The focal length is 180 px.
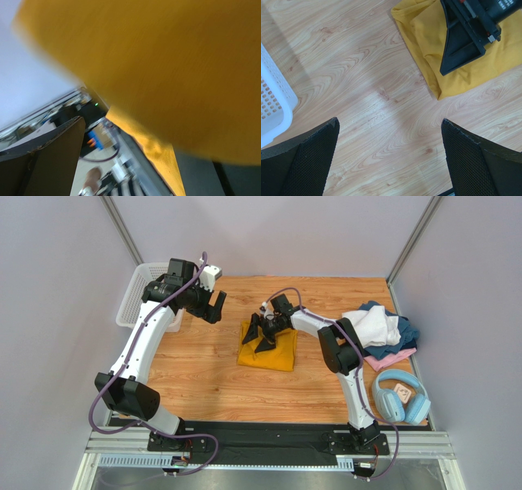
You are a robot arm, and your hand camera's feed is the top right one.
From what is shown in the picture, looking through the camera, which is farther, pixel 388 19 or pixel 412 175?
pixel 412 175

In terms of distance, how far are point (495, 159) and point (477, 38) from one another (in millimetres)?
222

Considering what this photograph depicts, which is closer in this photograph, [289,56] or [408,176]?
[289,56]

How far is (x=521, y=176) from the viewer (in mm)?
57

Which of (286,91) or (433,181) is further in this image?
(433,181)

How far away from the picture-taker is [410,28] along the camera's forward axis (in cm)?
36.9

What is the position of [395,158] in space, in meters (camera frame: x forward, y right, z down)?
(0.417, 0.009, 0.144)

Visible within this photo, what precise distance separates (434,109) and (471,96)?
8.6 centimetres

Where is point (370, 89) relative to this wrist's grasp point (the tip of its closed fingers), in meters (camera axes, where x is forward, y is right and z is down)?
(0.242, -0.046, -0.039)

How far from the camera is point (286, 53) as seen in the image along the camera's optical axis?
14.83 inches

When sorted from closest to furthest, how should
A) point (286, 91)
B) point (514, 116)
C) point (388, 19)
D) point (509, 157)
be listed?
point (509, 157), point (286, 91), point (388, 19), point (514, 116)

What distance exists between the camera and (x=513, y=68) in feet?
1.263

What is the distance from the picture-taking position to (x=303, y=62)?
0.381 meters

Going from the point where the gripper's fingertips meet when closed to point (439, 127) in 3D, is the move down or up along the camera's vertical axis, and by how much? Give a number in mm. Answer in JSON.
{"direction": "down", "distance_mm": 47}

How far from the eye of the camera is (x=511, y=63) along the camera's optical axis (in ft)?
1.224

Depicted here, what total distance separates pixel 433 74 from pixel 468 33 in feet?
0.450

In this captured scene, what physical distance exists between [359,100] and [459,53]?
226 mm

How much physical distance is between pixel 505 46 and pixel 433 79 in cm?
16.1

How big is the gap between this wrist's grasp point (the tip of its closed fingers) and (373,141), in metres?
0.276

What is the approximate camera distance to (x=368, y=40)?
0.375 metres

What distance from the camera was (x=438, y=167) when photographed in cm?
42.2

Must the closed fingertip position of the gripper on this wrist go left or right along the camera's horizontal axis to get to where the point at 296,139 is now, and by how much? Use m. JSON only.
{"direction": "left", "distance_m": 0.051}

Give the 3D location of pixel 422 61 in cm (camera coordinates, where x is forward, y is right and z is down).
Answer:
(37.8, 6.6, -7.8)

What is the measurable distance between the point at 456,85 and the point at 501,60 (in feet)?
0.349

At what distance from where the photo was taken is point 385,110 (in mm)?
399

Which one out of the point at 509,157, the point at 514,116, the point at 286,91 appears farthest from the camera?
the point at 514,116

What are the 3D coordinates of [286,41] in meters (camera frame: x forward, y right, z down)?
(0.373, -0.225, -0.121)
